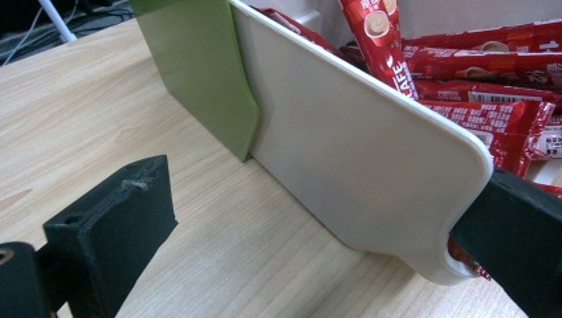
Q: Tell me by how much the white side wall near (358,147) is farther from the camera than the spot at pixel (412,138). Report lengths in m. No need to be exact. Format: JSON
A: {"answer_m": 0.02}
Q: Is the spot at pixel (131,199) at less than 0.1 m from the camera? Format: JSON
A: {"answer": true}
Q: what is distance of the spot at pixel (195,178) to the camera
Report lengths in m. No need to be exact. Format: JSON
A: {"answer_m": 0.20}
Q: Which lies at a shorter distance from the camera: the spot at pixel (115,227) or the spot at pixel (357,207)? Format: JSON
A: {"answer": "spot at pixel (115,227)"}
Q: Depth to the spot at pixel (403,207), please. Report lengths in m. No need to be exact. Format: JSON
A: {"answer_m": 0.10}
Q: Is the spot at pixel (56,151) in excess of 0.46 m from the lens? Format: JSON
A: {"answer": false}
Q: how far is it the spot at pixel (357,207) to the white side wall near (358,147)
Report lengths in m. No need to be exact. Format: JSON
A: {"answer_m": 0.04}
